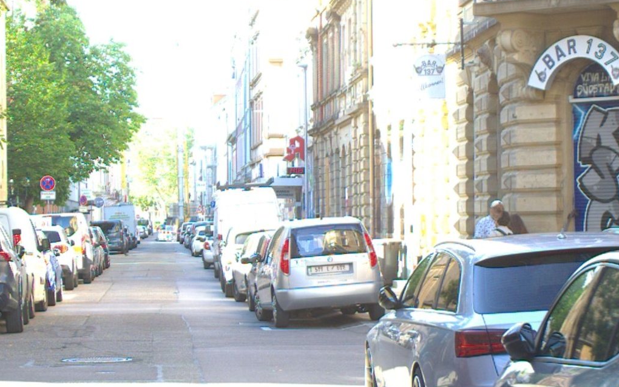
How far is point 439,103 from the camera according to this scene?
4363 cm

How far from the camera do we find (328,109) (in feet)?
252

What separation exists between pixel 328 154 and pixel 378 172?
1999 centimetres

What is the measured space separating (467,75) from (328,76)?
4157 cm

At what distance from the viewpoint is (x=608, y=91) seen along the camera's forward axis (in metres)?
31.0

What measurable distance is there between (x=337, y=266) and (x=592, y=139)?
4.22 metres

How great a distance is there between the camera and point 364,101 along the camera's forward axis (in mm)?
62839

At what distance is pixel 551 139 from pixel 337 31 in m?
40.8

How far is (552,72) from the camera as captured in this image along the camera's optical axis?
1215 inches

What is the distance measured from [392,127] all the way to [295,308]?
23.3 m

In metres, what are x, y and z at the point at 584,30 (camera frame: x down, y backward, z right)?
(-2.38, -30.96, 4.04)

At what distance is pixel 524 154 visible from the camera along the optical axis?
1279 inches

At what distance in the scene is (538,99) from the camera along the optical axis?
103 ft

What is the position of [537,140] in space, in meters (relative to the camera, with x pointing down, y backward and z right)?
(-0.80, -31.46, 3.42)

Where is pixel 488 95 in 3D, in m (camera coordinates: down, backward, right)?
(-1.76, -37.77, 3.23)

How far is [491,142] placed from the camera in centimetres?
3796

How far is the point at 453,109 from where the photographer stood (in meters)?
42.1

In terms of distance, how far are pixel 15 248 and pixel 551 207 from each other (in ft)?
26.3
